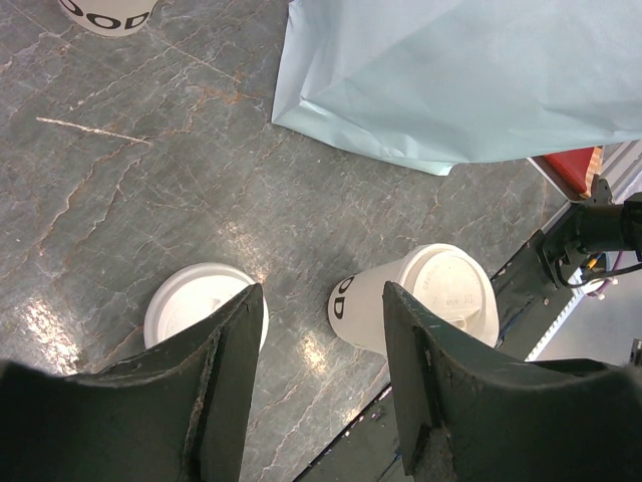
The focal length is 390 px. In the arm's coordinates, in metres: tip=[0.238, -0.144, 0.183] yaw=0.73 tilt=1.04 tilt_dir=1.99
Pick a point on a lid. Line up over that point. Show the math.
Lid: at (204, 286)
Spot straight below the gripper: (226, 283)
Offset right in the image ≈ -0.015 m
Offset up in the image ≈ -0.002 m
Image right, in the arm's axes = (cos(yaw), sin(yaw)) = (cos(0.73), sin(0.73)) = (0.745, 0.667)
Image up, in the arm's axes = (-sin(yaw), cos(yaw)) = (-0.667, 0.745)
Move = offset right × image right + offset up × image up = -0.015 × (0.745, 0.667) + (-0.002) × (-0.667, 0.745) = (-0.010, -0.011) m
New position = tip + move = (0.238, -0.144) + (-0.010, -0.011) = (0.228, -0.155) m
Length of the move = √((-0.010)² + (-0.011)²) = 0.015 m
Lined up already (within 0.02 m)? 0.015 < 0.02, so yes
